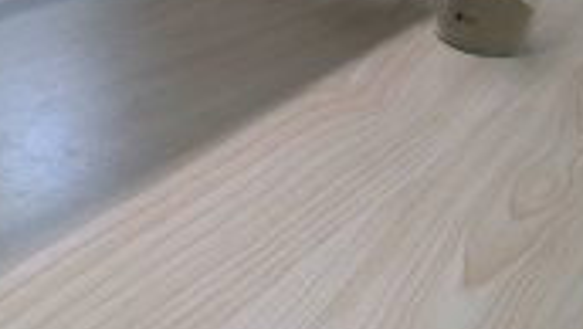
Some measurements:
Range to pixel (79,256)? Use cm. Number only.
31.6
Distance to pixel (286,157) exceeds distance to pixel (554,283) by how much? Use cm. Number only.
6.2
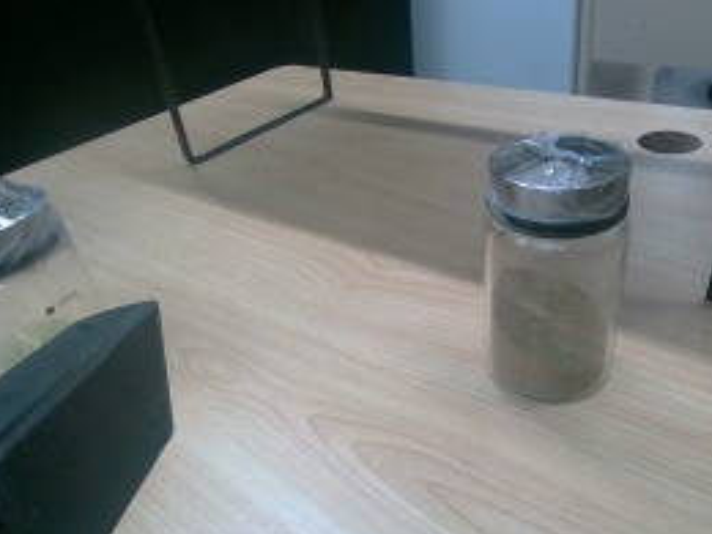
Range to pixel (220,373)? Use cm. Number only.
36.4
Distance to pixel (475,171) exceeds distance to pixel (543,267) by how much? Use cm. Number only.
30.6
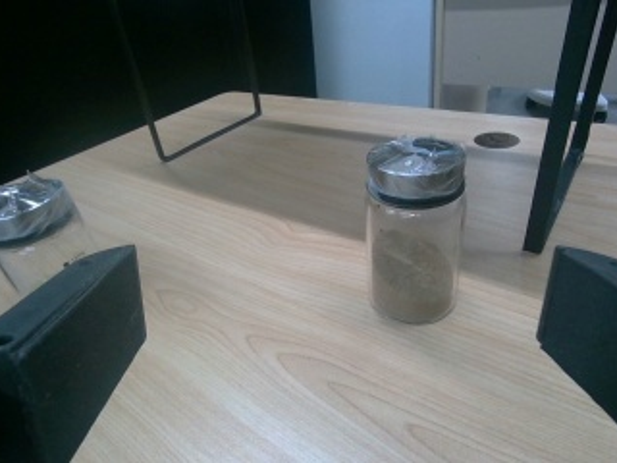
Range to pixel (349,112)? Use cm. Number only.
76.5
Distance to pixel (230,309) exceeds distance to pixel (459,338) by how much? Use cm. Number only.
6.2
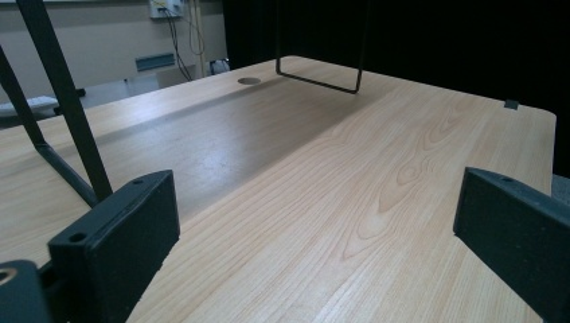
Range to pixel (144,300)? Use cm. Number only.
22.6
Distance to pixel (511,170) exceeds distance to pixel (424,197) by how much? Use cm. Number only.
5.3
